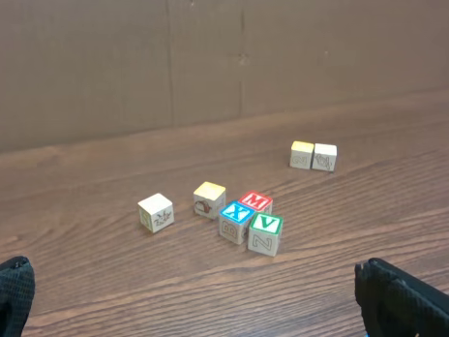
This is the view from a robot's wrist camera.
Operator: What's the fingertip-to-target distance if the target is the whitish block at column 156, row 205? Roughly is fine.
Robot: 0.27 meters.
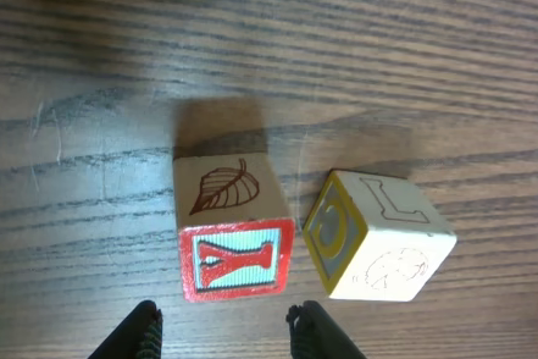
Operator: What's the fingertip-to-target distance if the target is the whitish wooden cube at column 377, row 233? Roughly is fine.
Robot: 0.05 meters.
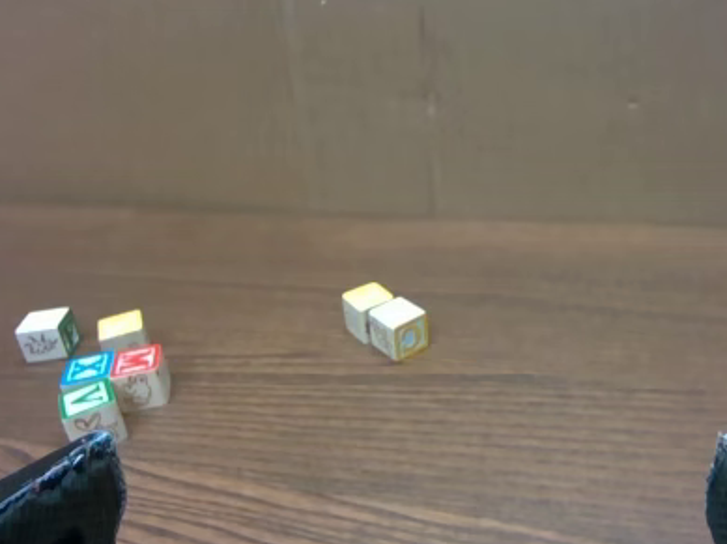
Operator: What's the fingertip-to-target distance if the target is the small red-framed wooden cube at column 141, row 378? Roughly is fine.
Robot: 0.35 meters.
